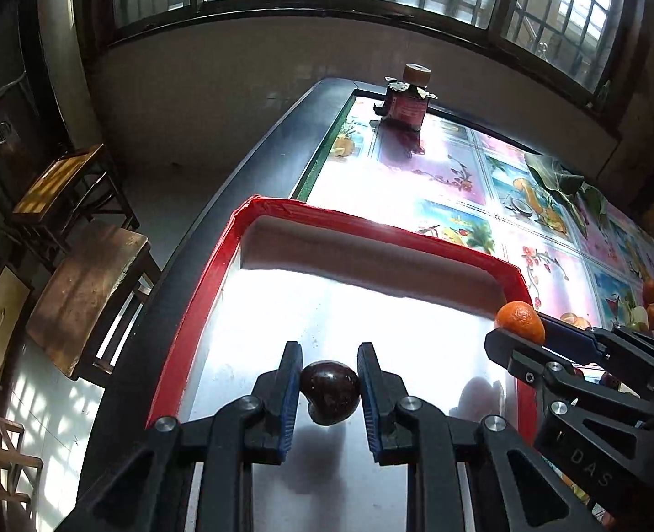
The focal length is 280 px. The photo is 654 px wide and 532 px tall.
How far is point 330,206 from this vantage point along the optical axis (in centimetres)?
23.4

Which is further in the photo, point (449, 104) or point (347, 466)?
point (449, 104)

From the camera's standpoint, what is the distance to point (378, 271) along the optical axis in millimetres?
186

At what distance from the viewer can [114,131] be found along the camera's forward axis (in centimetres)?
115.2

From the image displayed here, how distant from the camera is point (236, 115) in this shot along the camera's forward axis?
112.0 centimetres

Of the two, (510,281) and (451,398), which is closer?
(451,398)

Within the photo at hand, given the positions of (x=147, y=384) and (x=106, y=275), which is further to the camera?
(x=106, y=275)

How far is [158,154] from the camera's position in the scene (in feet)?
4.35

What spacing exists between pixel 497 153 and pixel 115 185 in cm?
135.0

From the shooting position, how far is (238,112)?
110.3 centimetres

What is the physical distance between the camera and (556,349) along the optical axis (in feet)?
0.39

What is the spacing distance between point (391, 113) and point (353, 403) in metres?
0.34

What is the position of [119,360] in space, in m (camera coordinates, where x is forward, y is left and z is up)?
(0.135, 0.131, -0.058)

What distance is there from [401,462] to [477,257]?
0.509 ft

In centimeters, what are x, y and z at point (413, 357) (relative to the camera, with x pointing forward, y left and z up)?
(15.6, -5.2, -5.5)

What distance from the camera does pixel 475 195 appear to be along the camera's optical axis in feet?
0.88

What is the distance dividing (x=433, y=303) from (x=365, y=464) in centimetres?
11.1

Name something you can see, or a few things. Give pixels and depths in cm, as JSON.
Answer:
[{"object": "red-rimmed tray", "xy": [368, 229], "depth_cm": 17.9}, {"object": "dark red plum", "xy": [330, 391], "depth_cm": 10.2}, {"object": "dark red bottle", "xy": [406, 98], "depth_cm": 29.8}, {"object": "mandarin", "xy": [519, 316], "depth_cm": 12.4}]
